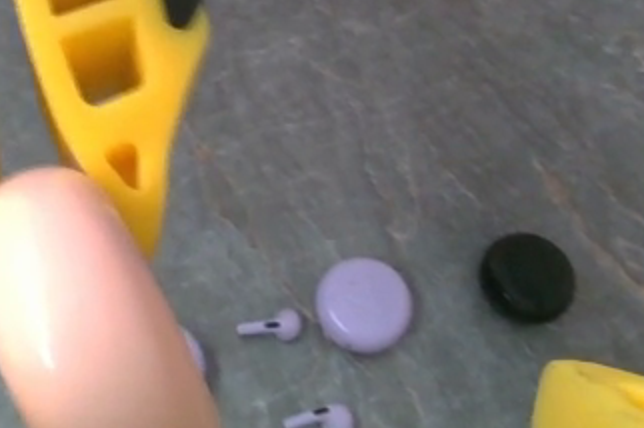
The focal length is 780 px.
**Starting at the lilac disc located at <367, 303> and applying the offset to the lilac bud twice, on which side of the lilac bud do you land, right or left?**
left

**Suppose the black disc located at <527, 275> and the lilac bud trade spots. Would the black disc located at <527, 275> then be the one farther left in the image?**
yes

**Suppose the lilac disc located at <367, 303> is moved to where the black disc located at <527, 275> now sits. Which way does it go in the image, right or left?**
right

